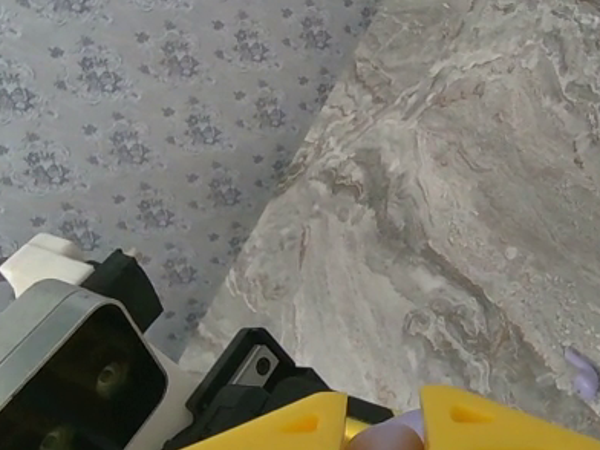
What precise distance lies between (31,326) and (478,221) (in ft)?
1.259

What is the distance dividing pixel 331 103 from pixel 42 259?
0.570 metres

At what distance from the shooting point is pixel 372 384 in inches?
19.52

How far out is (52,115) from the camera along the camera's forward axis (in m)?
0.661

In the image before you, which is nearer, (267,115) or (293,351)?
(293,351)

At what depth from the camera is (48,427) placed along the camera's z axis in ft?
0.460

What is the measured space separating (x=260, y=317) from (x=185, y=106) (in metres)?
0.262

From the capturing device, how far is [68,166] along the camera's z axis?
68.6 cm

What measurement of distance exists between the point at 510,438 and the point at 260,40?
0.704 metres

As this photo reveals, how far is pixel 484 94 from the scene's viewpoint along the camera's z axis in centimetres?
51.3

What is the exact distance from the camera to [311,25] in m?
0.744

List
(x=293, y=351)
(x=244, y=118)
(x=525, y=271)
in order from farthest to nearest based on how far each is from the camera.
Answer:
(x=244, y=118)
(x=293, y=351)
(x=525, y=271)

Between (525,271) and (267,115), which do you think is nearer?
(525,271)

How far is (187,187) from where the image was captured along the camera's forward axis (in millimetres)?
754

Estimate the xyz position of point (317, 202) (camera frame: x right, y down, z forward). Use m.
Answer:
(0.021, -0.025, 0.658)

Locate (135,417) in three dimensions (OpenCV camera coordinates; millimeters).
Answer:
(-42, 49, 163)

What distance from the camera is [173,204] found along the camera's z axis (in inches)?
29.66

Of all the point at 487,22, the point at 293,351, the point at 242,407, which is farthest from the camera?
the point at 293,351

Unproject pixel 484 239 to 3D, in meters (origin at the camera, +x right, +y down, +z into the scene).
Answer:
(0.144, 0.011, 0.456)

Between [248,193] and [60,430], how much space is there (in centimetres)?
65.3

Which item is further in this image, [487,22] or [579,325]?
[487,22]

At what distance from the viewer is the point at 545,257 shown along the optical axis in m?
0.405

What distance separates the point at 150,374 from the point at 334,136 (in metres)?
0.540
